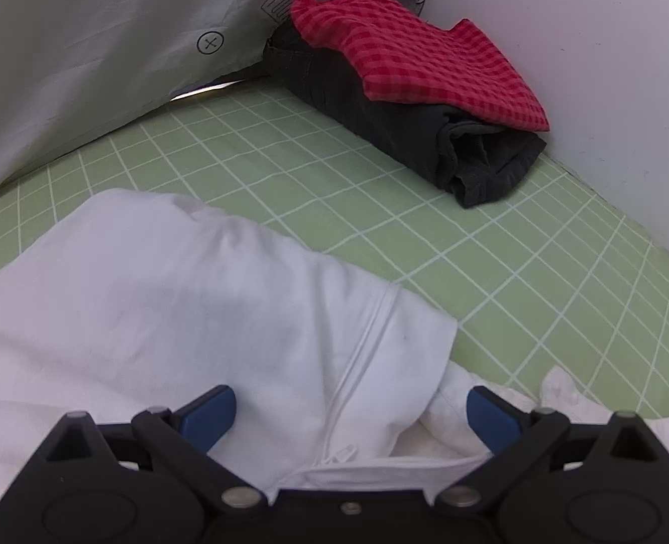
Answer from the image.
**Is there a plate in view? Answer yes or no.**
no

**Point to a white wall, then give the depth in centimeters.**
[622, 49], 26.6 centimetres

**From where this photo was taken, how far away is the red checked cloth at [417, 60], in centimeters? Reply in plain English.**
The camera's distance to the red checked cloth at [417, 60] comes out to 27.0 centimetres.

